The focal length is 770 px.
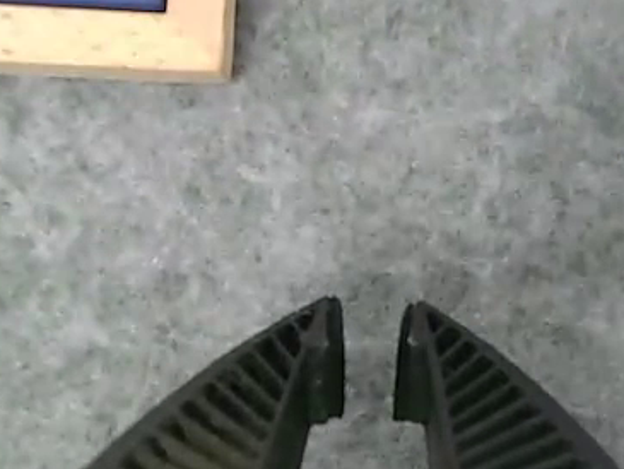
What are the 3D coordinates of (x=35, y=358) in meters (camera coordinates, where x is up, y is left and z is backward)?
(-0.021, 0.048, -0.141)

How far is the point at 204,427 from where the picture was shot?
0.10m

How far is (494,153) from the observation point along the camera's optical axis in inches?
5.50

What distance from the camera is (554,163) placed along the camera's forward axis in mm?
139

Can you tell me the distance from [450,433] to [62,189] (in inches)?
3.24

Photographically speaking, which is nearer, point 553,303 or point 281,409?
point 281,409

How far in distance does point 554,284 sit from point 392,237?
3.1 centimetres

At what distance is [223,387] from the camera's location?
0.10m

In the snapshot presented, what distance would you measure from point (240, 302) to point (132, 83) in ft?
0.14

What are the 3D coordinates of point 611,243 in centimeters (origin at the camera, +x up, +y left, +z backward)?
(-0.2, -5.5, -13.9)

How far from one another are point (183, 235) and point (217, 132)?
0.02 m

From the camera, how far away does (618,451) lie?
0.14m

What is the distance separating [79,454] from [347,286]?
0.178ft

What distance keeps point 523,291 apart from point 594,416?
0.083 ft

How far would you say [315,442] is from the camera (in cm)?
13.9

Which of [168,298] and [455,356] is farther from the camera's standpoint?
[168,298]

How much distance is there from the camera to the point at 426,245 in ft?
0.46

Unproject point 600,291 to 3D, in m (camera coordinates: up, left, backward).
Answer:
(-0.011, -0.053, -0.139)

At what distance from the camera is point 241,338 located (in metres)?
0.14

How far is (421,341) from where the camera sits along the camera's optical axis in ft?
0.39
